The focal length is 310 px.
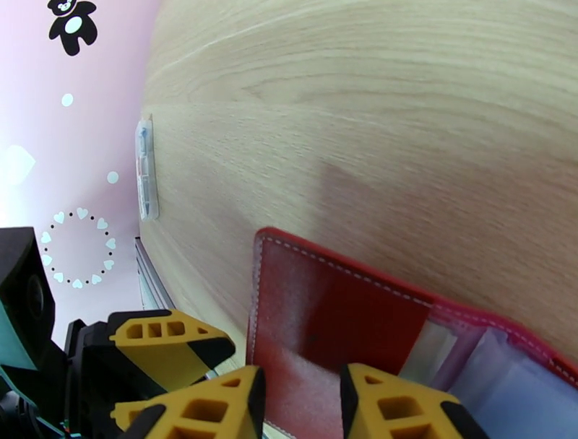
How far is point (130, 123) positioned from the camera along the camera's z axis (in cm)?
43.6

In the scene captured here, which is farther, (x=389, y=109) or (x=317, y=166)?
(x=317, y=166)

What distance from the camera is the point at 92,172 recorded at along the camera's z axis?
0.429 metres

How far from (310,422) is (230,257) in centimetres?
11.3

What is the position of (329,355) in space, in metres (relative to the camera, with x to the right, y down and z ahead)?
(0.010, 0.043, 0.094)

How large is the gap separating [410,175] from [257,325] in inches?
2.94

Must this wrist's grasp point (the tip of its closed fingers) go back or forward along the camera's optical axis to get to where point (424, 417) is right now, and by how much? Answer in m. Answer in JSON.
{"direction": "back", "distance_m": 0.034}

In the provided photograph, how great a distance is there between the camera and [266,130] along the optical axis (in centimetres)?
14.0

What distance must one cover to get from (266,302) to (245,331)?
10.0 centimetres

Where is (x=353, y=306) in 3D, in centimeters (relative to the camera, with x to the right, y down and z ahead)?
(1.6, 2.3, 8.5)

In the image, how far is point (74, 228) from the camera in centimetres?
43.9

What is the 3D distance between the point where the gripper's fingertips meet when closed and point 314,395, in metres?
0.020

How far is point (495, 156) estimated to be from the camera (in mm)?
64

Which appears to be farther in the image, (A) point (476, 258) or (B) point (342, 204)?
(B) point (342, 204)

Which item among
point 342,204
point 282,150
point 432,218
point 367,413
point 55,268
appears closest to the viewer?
point 367,413

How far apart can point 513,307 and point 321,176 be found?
3.28 inches

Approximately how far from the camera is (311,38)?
0.355 feet

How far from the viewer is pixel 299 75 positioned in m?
0.117

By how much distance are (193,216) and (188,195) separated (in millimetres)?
20

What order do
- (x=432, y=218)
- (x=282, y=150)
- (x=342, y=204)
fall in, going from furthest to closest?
(x=282, y=150)
(x=342, y=204)
(x=432, y=218)

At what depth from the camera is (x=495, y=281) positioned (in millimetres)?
68

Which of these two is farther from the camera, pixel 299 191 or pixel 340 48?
pixel 299 191

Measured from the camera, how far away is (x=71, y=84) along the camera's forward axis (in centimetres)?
34.3

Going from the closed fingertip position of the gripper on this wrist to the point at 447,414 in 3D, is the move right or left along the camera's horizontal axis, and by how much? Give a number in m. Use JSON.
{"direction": "right", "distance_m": 0.033}

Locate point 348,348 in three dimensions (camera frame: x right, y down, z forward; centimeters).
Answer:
(1.6, 3.8, 8.9)

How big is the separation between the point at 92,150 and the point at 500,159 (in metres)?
0.548

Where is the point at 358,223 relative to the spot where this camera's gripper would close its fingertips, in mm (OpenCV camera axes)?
(19, -50, 16)
